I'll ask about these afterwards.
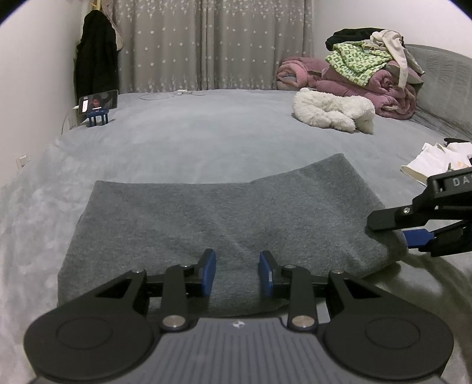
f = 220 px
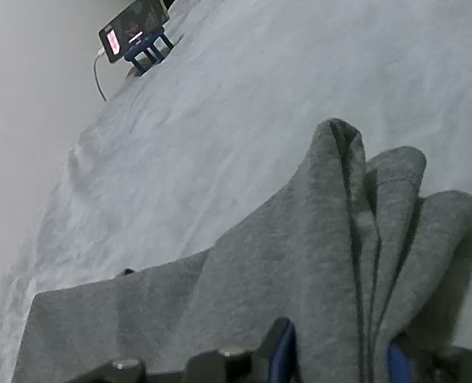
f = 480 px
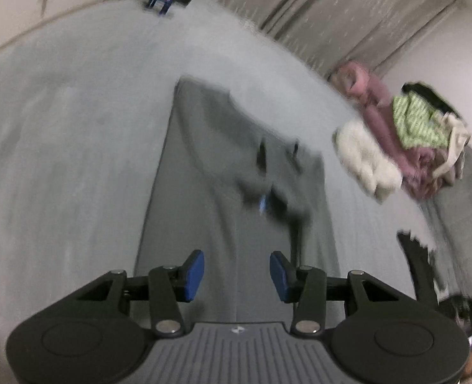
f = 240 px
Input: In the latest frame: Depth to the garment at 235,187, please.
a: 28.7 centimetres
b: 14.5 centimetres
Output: a
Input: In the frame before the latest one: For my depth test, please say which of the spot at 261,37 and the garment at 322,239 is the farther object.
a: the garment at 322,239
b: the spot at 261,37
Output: b
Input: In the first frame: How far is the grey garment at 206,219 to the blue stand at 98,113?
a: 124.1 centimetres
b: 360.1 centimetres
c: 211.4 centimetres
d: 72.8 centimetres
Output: d
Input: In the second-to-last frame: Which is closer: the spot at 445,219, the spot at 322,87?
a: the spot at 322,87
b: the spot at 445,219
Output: b
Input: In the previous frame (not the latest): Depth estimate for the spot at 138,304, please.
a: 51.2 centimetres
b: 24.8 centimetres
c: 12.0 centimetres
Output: b
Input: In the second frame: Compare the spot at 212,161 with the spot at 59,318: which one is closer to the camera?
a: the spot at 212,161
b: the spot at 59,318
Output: b
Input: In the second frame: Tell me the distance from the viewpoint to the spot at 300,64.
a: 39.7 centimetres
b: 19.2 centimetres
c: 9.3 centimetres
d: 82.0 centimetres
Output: a
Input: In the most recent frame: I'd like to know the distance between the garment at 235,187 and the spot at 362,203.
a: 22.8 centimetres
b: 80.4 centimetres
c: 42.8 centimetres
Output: c
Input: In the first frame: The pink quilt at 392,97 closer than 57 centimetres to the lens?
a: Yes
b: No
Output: b
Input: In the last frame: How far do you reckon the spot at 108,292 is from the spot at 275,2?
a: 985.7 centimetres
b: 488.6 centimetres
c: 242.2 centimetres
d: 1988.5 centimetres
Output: c
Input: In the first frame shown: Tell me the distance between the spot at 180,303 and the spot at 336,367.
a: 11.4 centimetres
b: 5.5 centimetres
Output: b
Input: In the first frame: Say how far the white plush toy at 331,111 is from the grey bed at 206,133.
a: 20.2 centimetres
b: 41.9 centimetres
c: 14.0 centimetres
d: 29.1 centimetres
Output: b
